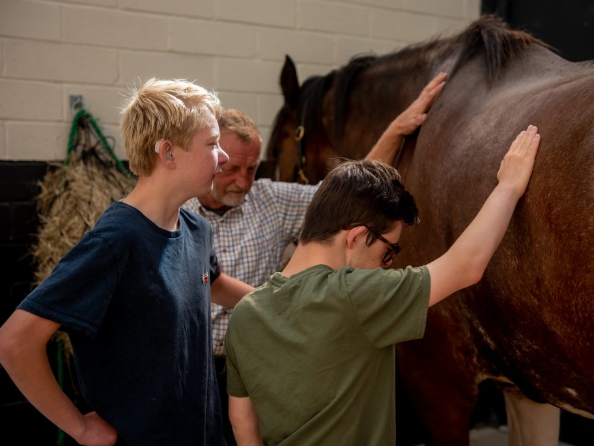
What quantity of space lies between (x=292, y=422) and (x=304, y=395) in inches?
2.6

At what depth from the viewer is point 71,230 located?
8.89 feet

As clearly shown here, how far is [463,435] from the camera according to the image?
224cm

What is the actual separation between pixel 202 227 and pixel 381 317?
720mm

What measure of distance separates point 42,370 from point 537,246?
120cm

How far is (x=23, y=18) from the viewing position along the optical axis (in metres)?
2.86

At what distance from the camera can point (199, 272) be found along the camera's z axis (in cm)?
165

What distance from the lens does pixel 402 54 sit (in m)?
2.78

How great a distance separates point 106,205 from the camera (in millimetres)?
2790

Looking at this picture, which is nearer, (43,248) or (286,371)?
(286,371)

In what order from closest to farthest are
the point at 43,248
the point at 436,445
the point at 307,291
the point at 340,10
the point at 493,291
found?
the point at 307,291 → the point at 493,291 → the point at 436,445 → the point at 43,248 → the point at 340,10

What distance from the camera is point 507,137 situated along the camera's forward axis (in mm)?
1751

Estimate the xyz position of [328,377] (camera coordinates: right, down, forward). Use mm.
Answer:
(64, 313, 1270)

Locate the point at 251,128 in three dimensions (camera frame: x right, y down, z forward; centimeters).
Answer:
(-17, -35, 232)

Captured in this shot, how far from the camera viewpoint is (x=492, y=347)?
6.31 feet

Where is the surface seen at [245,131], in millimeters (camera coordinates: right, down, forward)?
(-188, -333, 2282)

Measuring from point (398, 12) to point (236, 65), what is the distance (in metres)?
1.10

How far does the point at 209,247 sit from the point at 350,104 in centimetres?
141

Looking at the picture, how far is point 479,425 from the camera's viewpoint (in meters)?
3.70

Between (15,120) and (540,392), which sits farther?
(15,120)

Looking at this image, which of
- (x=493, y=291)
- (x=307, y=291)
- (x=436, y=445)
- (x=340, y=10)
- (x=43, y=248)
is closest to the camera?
(x=307, y=291)

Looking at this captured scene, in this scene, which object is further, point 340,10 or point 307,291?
point 340,10

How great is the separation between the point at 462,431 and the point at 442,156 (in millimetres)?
988
